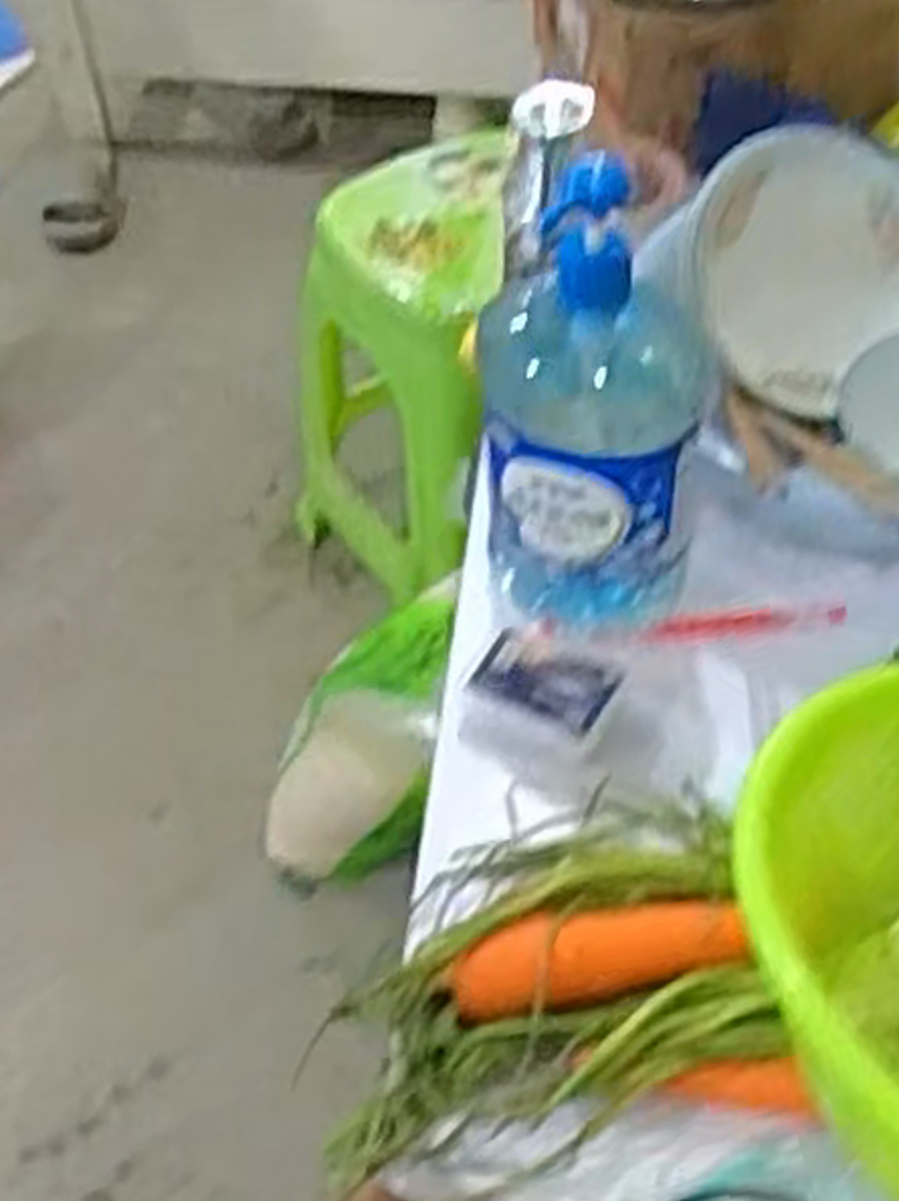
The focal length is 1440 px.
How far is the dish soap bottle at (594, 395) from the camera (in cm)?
77.0
